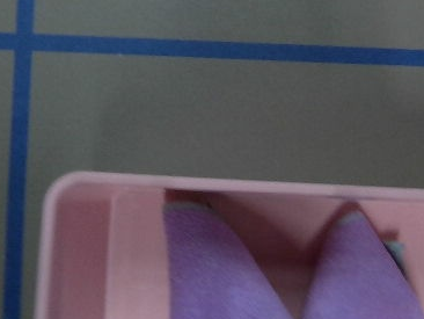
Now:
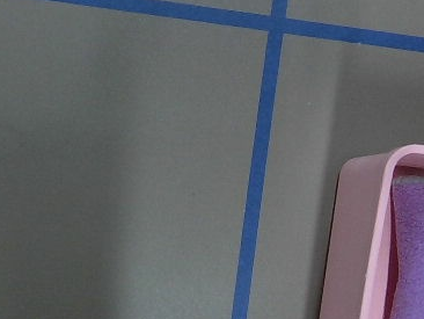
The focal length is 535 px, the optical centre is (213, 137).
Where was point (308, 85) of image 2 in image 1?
[65, 107]
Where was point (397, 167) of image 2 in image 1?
[172, 191]
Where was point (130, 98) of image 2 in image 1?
out of view
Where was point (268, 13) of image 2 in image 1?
[12, 30]
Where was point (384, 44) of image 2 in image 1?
[148, 53]
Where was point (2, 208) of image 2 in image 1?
out of view
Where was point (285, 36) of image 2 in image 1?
[34, 54]
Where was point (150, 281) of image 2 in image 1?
out of view
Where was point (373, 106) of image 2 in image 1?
[143, 123]
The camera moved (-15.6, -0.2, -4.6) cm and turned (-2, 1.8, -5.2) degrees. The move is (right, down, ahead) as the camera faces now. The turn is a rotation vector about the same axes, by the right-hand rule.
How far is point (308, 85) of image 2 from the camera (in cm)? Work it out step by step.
Match in image 1: (65, 107)
Lens distortion: small
With the camera's turn undone = (65, 107) rotated by (2, -1.8, 5.2) degrees = (51, 74)
Shift in x = 51 − 308 = -257 px
Pixels from centre = 51 − 213 = -162 px
Depth = (focal length × move right − pixels from centre × move ahead) / shift = (535 × (-15.6) − (-162) × (-4.6)) / (-257) = (-8346 − 745.2) / (-257) = -9091.2 / (-257) = 35.4 cm
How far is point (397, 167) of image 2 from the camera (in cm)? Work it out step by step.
Match in image 1: (172, 191)
Lens distortion: small
With the camera's turn undone = (172, 191) rotated by (2, -1.8, 5.2) degrees = (151, 168)
Shift in x = 151 − 397 = -246 px
Pixels from centre = 151 − 213 = -62 px
Depth = (focal length × move right − pixels from centre × move ahead) / shift = (535 × (-15.6) − (-62) × (-4.6)) / (-246) = (-8346 − 285.2) / (-246) = -8631.2 / (-246) = 35.1 cm
